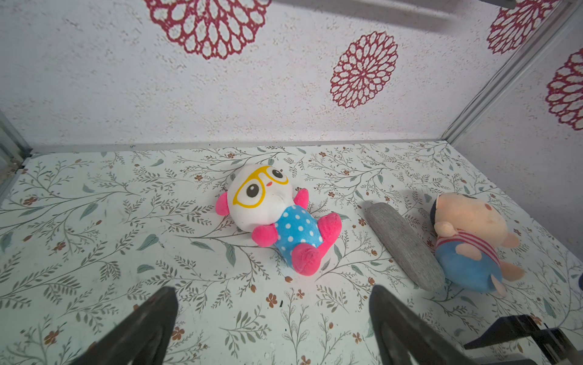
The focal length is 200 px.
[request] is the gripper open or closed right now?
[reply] the gripper is open.
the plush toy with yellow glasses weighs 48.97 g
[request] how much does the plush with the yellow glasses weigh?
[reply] 48.97 g
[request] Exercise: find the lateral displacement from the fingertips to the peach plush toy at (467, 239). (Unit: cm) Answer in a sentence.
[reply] With respect to the gripper tips, the lateral displacement of the peach plush toy at (467, 239) is 32.6 cm right.
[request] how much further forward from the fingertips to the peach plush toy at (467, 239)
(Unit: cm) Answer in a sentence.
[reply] Along the gripper's pointing direction, the peach plush toy at (467, 239) lies ahead of the fingertips by 20.5 cm.
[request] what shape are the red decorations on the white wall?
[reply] they're round, like lacy flowers.
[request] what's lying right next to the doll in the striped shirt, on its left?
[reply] a long grey object is lying next to it.
